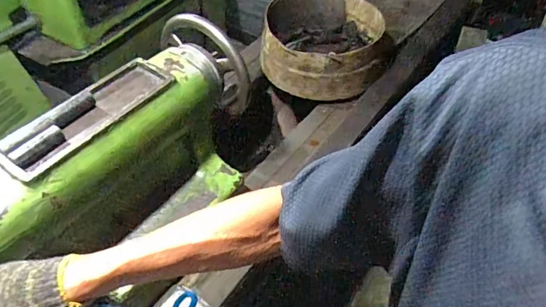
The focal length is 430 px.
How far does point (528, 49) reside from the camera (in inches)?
9.33

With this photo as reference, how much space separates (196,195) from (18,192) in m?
0.291

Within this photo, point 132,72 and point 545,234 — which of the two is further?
point 132,72

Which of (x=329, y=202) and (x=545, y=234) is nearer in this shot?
(x=545, y=234)

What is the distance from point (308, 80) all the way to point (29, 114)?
46.24 inches

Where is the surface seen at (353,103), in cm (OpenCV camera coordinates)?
(19.4, -12.0, 103.7)

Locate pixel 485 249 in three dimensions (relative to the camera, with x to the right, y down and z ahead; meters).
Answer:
(0.126, 0.057, 0.252)

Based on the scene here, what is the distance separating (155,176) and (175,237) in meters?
0.266

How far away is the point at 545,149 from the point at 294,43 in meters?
0.956

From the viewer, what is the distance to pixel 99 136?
566mm

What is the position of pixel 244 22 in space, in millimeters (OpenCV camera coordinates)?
(-161, -747, 2462)

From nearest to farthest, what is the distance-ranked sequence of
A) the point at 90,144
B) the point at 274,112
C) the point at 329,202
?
1. the point at 329,202
2. the point at 90,144
3. the point at 274,112

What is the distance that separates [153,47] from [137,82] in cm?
108.3

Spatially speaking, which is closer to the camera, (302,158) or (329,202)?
(329,202)

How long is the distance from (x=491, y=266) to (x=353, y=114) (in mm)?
810

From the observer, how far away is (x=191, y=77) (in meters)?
0.669

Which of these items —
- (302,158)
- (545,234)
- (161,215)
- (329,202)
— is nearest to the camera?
(545,234)

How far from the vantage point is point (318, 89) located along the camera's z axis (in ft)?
3.307

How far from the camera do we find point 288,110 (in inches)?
45.37

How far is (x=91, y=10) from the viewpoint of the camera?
1628mm

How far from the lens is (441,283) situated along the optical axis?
288 mm

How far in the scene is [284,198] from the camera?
0.440 meters

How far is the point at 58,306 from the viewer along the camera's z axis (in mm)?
391
